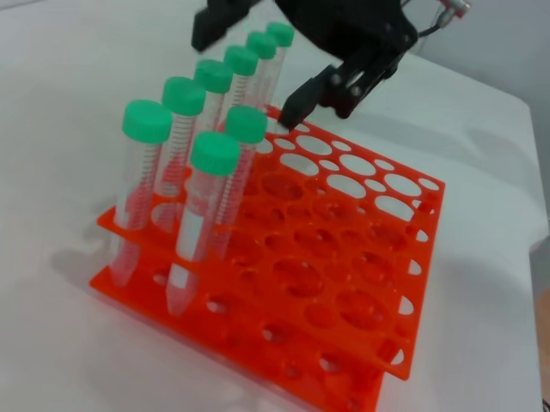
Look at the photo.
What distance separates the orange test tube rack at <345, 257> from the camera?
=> around 12.0 inches
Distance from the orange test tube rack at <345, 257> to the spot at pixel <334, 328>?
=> around 2.4 inches
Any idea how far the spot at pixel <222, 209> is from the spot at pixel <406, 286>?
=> around 4.5 inches
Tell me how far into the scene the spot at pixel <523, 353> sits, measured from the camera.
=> around 14.2 inches
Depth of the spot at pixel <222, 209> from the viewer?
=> around 11.0 inches
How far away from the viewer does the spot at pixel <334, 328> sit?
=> around 10.0 inches
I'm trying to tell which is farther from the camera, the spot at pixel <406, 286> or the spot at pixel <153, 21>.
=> the spot at pixel <153, 21>
